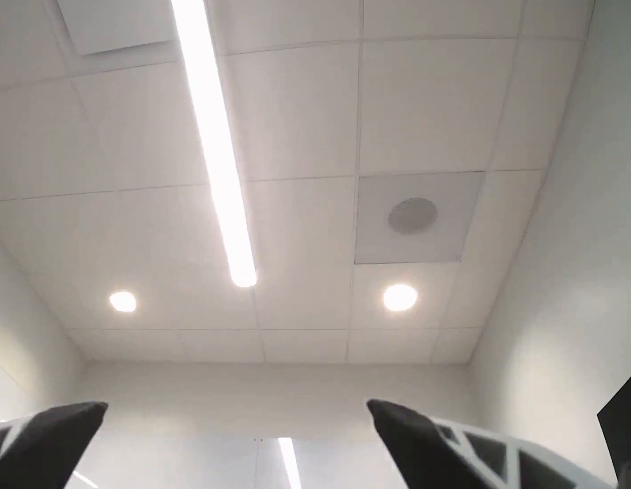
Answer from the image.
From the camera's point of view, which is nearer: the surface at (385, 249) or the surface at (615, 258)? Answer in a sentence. In this photo, of the surface at (385, 249) and the surface at (615, 258), the one closer to the camera is the surface at (615, 258).
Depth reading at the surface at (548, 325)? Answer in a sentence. Looking through the camera, the surface at (548, 325) is about 2.10 m away.
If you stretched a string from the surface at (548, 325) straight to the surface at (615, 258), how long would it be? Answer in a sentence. The distance separating the surface at (548, 325) and the surface at (615, 258) is roughly 0.62 m.
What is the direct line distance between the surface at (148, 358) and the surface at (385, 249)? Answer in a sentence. Measured in 3D, the distance from the surface at (148, 358) to the surface at (385, 249) is 2.12 m.
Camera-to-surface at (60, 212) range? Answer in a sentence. In camera coordinates, the surface at (60, 212) has a depth of 2.27 m.
